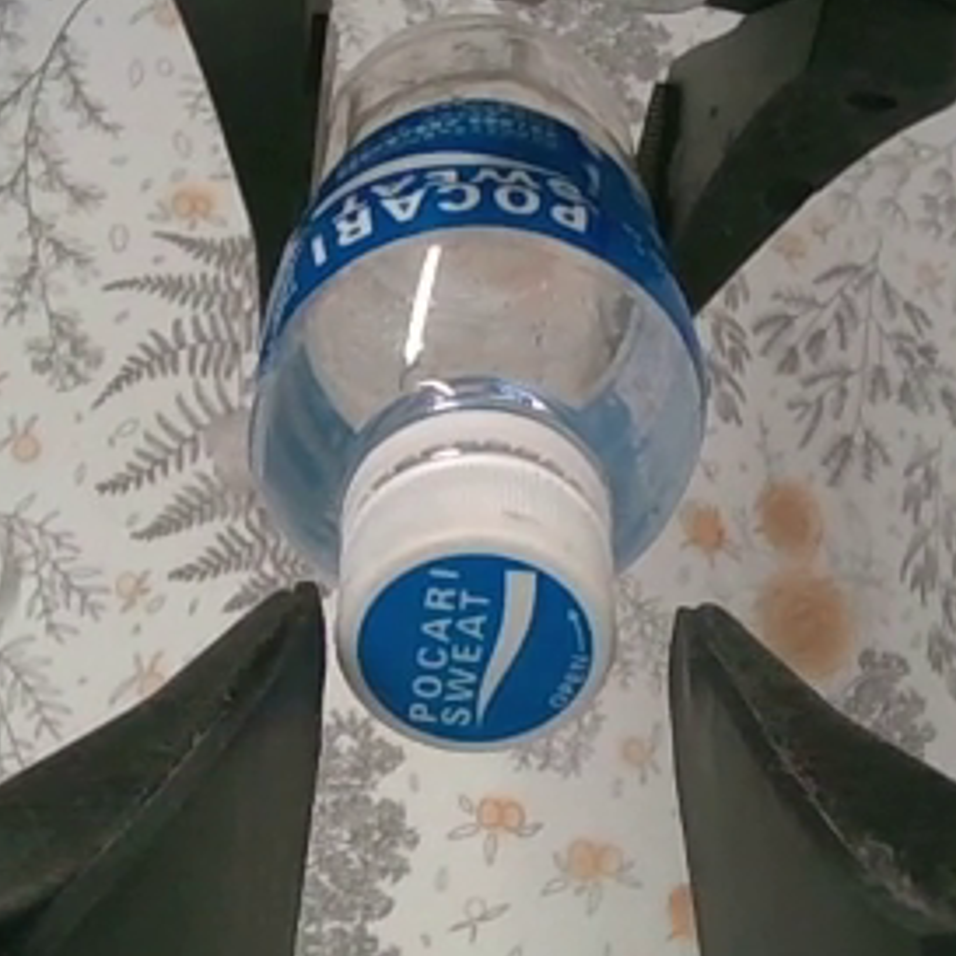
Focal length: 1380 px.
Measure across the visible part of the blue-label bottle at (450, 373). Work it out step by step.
Actual size ≈ 6.2 cm
Opposite edges: (267, 312), (699, 456)
Size in pixels = √((699 - 267)² + (456 - 312)²) = 455 px
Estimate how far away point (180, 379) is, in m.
0.477
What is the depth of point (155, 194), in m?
0.495
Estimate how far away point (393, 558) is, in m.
0.137
